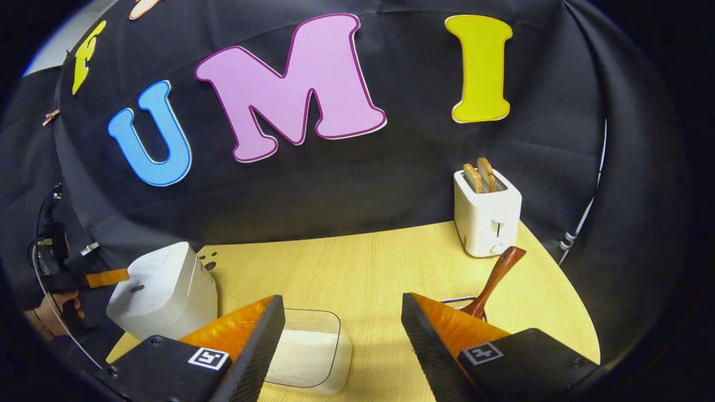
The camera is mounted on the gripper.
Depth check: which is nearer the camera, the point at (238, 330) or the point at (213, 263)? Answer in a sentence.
I'd say the point at (238, 330).
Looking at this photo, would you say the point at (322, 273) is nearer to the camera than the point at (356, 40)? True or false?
false
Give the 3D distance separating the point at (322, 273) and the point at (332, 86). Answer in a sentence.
It comes to 0.520m.
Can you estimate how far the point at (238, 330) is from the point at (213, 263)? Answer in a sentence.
I get 0.799m.
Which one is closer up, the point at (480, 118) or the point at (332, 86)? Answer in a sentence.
I'd say the point at (332, 86).
